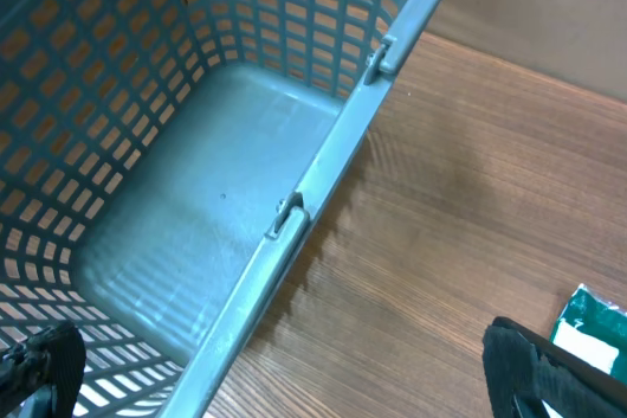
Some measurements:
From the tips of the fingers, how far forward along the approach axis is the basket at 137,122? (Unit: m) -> 0.375 meters
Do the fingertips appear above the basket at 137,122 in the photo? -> no
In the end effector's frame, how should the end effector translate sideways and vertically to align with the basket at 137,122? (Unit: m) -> 0.174 meters to the left, then 0.038 meters down
